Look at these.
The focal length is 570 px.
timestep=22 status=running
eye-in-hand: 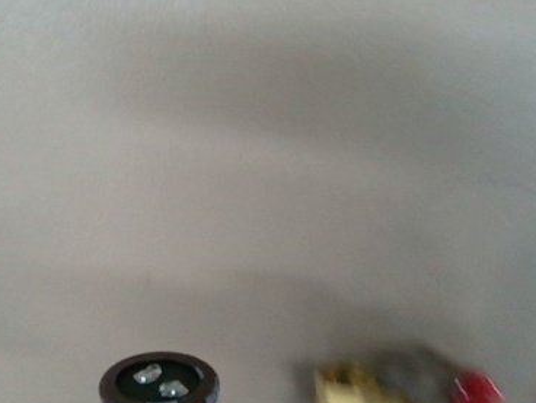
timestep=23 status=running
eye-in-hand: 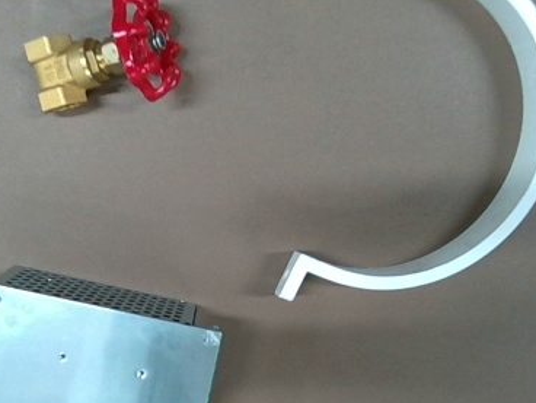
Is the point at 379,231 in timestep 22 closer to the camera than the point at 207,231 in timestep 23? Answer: Yes
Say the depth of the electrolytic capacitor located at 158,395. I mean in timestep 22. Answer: Approximately 13.2cm
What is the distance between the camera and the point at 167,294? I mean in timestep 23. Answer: Approximately 31.4cm
